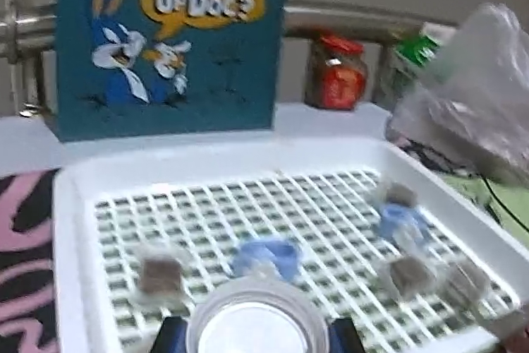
1. Is the measured width of the red-lidded jar above 2 in? Return JSON.
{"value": true}
2. does moving the red-lidded jar to the white slotted tray seen at (202, 199) mean bringing it closer to the camera or farther from the camera? Return JSON.
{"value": "closer"}
3. Which direction in the image, down or up, should the white slotted tray seen at (202, 199) be moved toward the red-lidded jar? Return JSON.
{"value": "up"}
4. To reach the red-lidded jar, does the white slotted tray seen at (202, 199) need to go left or right, judging by the image? Return JSON.
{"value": "right"}
